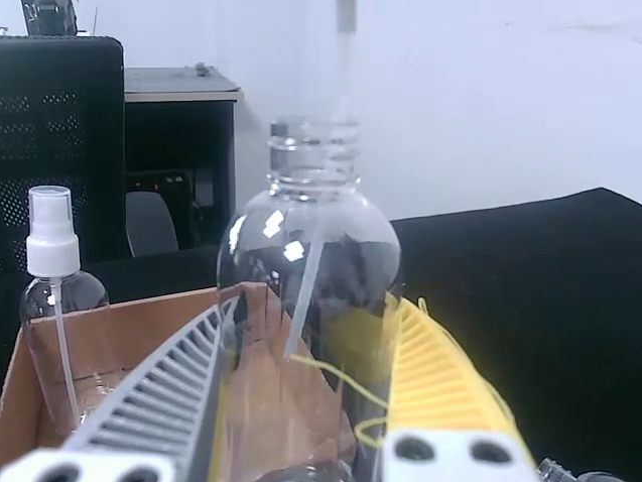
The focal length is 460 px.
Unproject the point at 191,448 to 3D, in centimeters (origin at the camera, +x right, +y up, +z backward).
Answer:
(-2.3, -3.6, -8.0)

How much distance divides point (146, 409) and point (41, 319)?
0.586ft

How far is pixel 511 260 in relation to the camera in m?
0.549

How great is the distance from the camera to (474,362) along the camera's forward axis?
0.371 meters

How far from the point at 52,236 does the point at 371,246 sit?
0.181 metres

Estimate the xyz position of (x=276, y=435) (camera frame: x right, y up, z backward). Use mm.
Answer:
(-10, -42, -100)

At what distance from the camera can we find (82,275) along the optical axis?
235 mm

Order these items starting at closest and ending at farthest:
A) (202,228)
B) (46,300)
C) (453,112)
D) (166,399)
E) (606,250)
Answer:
1. (166,399)
2. (46,300)
3. (606,250)
4. (453,112)
5. (202,228)

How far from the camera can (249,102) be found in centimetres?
167.6

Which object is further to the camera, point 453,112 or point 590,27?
point 453,112

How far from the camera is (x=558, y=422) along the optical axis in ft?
1.050

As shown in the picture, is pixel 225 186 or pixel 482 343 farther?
pixel 225 186

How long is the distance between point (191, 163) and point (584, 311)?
141.4 cm

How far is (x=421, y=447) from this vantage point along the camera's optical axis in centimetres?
7.6

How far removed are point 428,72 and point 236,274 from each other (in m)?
1.105

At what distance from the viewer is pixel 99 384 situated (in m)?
0.251

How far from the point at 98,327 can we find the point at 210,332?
165 mm

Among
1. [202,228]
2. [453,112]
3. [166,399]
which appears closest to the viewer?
[166,399]

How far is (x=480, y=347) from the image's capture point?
39.1 cm

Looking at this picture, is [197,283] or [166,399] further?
[197,283]

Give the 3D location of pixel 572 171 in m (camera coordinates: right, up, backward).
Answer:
(0.440, 0.121, -0.815)

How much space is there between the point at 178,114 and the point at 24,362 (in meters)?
1.414

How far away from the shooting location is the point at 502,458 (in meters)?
0.075
